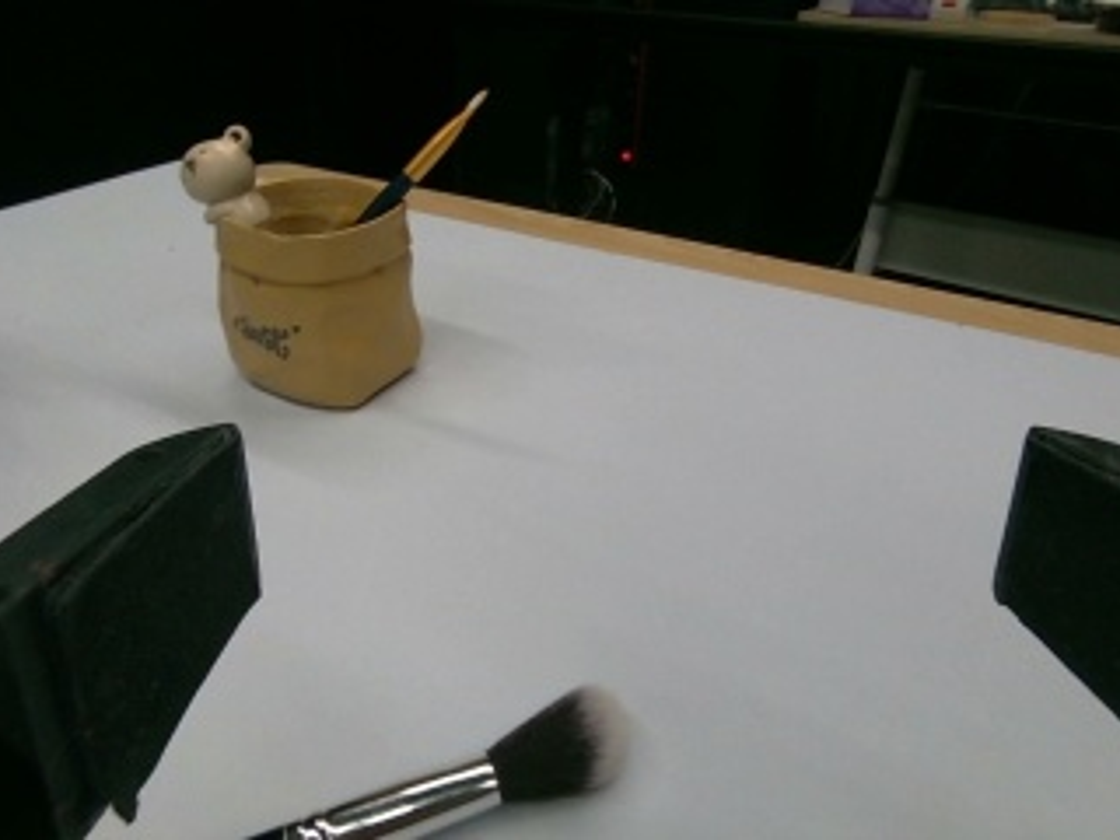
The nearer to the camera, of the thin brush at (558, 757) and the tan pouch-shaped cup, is the thin brush.
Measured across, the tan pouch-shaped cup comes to 75mm.
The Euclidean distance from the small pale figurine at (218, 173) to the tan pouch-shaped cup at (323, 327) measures 67mm.
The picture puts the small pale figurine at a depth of 281mm.
